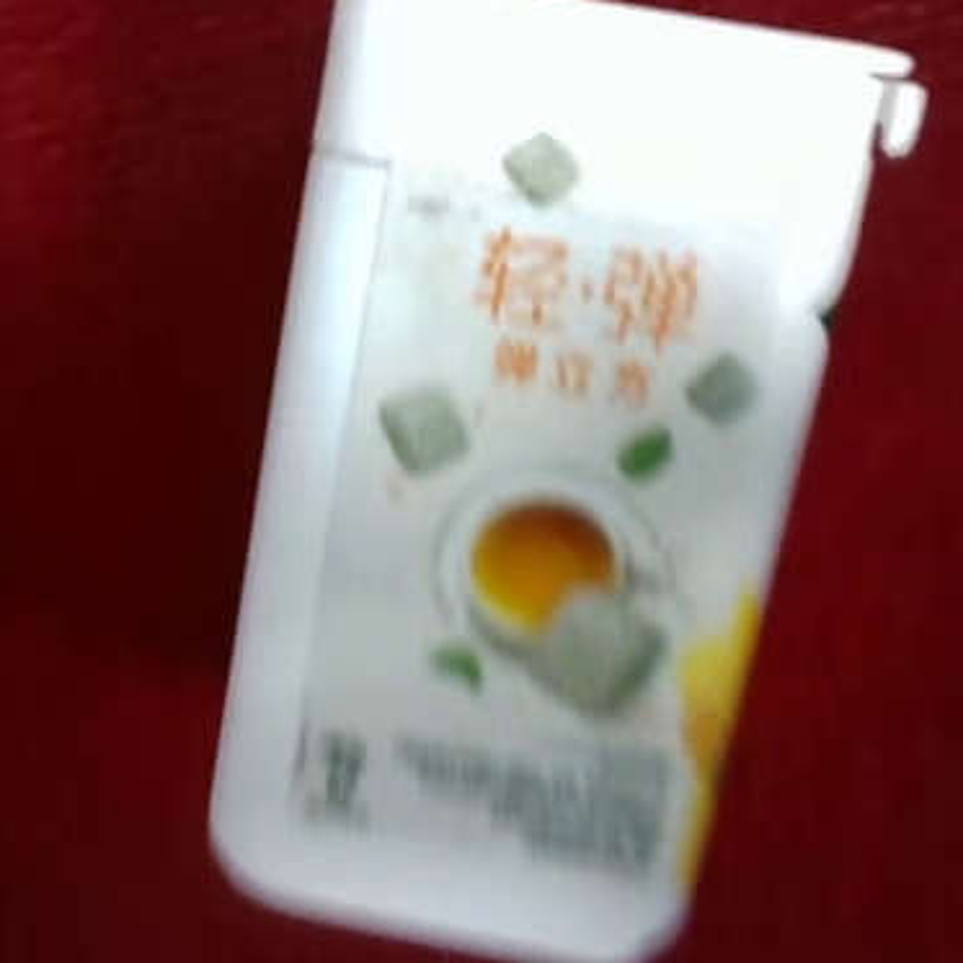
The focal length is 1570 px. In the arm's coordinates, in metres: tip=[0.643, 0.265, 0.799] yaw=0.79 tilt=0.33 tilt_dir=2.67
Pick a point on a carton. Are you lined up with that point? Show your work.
Carton: pixel (548, 476)
Where the gripper would land: (428, 690)
Gap right in the picture ≈ 0.010 m
Gap up in the picture ≈ 0.017 m
Picture right, in the arm's axes = (cos(yaw), sin(yaw)) = (cos(0.79), sin(0.79)) = (0.704, 0.710)
Picture up, in the arm's axes = (-sin(yaw), cos(yaw)) = (-0.710, 0.704)
Move = gap right × picture right + gap up × picture up = 0.010 × (0.704, 0.710) + 0.017 × (-0.710, 0.704) = (-0.005, 0.019) m
Target = tip + move = (0.643, 0.265) + (-0.005, 0.019) = (0.638, 0.284) m
Length of the move = √((-0.005)² + 0.019²) = 0.01965 m
Lined up (within 0.02 m)? 0.01965 < 0.02, so yes
